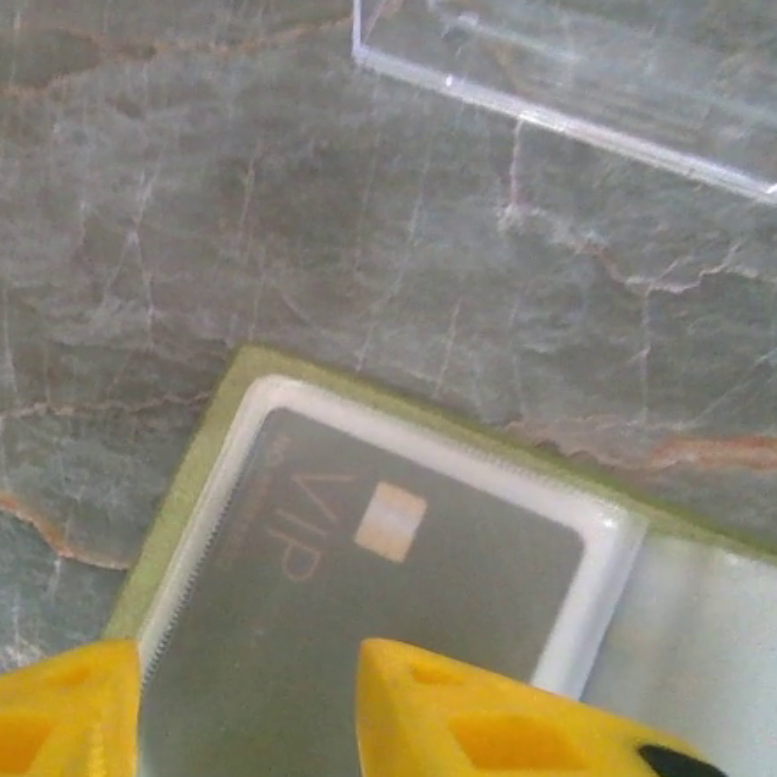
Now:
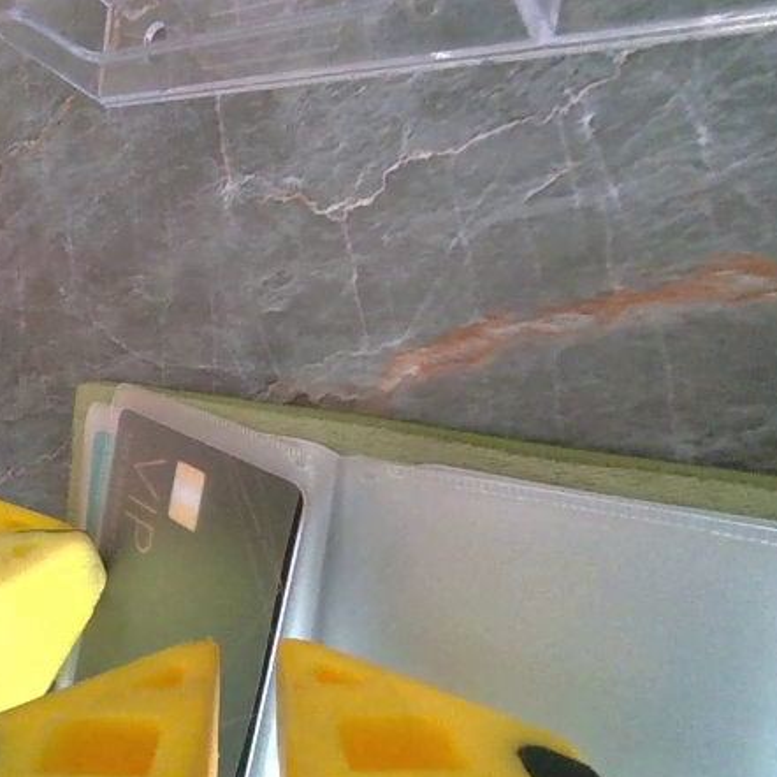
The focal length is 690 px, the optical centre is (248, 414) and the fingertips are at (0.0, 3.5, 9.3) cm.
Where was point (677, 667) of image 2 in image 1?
out of view
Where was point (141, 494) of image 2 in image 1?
[301, 511]
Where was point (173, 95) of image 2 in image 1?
[460, 92]
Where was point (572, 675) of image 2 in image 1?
out of view
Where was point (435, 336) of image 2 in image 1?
[723, 434]
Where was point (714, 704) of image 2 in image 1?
out of view
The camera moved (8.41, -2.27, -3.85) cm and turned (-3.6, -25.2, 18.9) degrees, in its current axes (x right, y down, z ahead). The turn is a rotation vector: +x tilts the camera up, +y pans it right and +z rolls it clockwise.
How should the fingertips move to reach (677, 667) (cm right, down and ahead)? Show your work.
Match in image 1: out of view, so can't triangulate
Depth by eye: about 8.1 cm
Right of the camera = (x - centre x) * depth / focal length = (677 - 248) * 8.1 / 690 = 5.0 cm
Down from the camera = (y - centre y) * depth / focal length = (667 - 414) * 8.1 / 690 = 3.0 cm
Offset = (right, down, depth) - fingertips = (5.0, 3.0, 8.1) - (0.0, 3.5, 9.3) = (5.0, -0.5, -1.2) cm
Is that point where the fingertips would close? no
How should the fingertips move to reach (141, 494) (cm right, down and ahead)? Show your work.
Match in image 1: (301, 511)
Lens distortion: small
With the camera's turn undone = (301, 511) rotated by (3.6, 25.2, -18.9) degrees = (660, 398)
Disparity in x = 660 - 141 = 519 px
Pixels from centre = 660 - 248 = 412 px
Depth = (focal length * move right - pixels from centre * move ahead) / disparity = (690 * 8.41 - 412 * (-3.85)) / 519 = (5802.9 - (-1586.2)) / 519 = 7389.1 / 519 = 14.2 cm
Right of the camera = (x - centre x) * depth / focal length = (141 - 248) * 14.2 / 690 = -2.2 cm
Down from the camera = (y - centre y) * depth / focal length = (494 - 414) * 14.2 / 690 = 1.6 cm
Offset = (right, down, depth) - fingertips = (-2.2, 1.6, 14.2) - (0.0, 3.5, 9.3) = (-2.2, -1.9, 4.9) cm
Is that point where the fingertips would close? no
